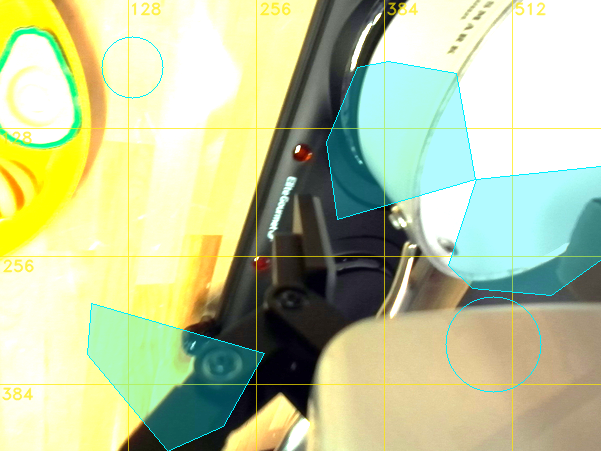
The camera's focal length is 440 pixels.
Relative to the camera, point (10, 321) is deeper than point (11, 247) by 5.9 cm.
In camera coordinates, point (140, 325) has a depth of 40.8 cm.
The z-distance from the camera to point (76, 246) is 33.3 cm.
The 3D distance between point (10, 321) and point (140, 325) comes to 10.8 cm.
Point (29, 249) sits 31.7 cm from the camera.
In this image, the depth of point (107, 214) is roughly 32.8 cm.
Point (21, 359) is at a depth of 37.2 cm.
